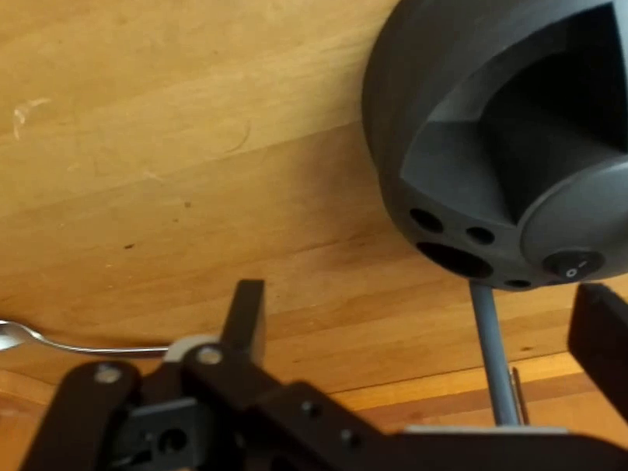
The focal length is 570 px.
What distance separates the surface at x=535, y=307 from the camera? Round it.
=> ~41cm.
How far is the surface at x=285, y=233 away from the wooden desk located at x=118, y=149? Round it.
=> ~11cm.
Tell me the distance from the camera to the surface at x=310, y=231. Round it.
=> ~34cm.
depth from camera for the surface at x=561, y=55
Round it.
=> ~22cm.
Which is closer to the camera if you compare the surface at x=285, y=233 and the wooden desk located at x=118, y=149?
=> The wooden desk located at x=118, y=149.
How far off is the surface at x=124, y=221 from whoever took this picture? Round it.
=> ~33cm.
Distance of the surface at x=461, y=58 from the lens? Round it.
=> ~20cm.
